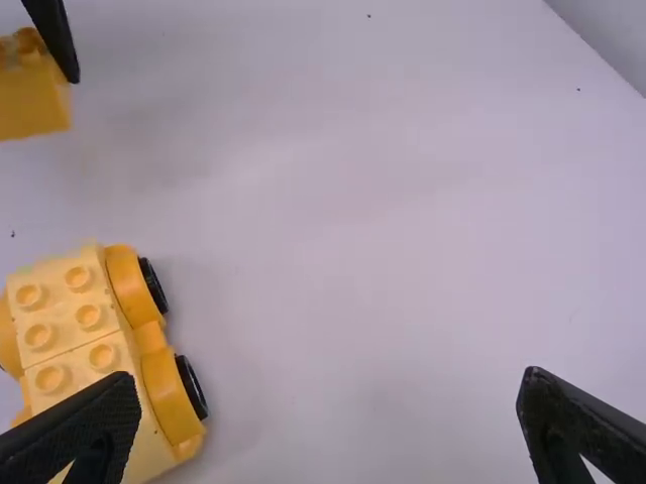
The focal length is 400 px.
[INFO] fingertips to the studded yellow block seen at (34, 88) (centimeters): left: 11.9 / up: 6.1 / forward: 10.1
